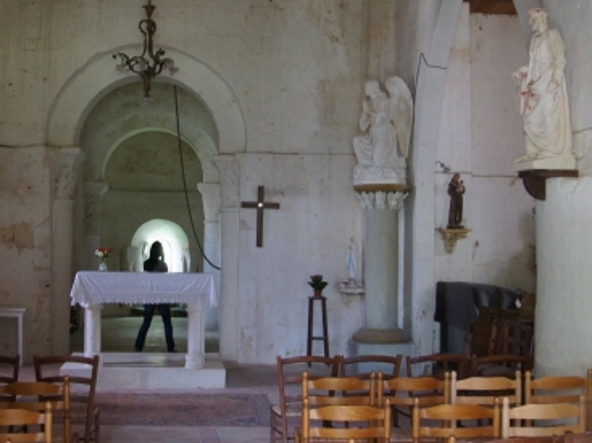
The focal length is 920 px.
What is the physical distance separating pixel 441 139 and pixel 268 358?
362cm

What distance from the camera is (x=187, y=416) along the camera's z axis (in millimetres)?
8299

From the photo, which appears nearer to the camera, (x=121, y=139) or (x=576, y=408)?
(x=576, y=408)

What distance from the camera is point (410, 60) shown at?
10969 mm

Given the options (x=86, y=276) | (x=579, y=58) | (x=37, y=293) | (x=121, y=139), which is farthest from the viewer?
(x=121, y=139)

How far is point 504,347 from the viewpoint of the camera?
8.96m

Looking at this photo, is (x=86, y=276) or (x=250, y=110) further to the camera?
(x=250, y=110)

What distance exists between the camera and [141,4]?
11537 millimetres

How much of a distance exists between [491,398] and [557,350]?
1867mm

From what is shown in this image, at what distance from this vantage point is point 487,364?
868 centimetres

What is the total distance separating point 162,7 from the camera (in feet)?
38.0

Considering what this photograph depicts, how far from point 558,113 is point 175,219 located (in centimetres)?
1294

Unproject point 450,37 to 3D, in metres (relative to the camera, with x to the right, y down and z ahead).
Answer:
(1.68, -2.02, 10.25)

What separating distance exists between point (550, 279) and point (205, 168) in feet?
34.2

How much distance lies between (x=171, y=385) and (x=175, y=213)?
9.43 m

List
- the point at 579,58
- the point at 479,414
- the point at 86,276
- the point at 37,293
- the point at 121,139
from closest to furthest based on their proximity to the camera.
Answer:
the point at 479,414
the point at 579,58
the point at 86,276
the point at 37,293
the point at 121,139

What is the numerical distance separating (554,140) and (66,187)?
6.93 meters

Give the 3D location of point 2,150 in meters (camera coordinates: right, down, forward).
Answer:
(-3.67, -0.88, 11.26)

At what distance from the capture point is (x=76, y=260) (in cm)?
1384

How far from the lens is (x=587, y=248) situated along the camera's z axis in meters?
6.39

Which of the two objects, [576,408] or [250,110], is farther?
[250,110]

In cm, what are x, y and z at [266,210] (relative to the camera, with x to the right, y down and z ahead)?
(-37, -14, 1173)

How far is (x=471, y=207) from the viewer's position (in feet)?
40.3
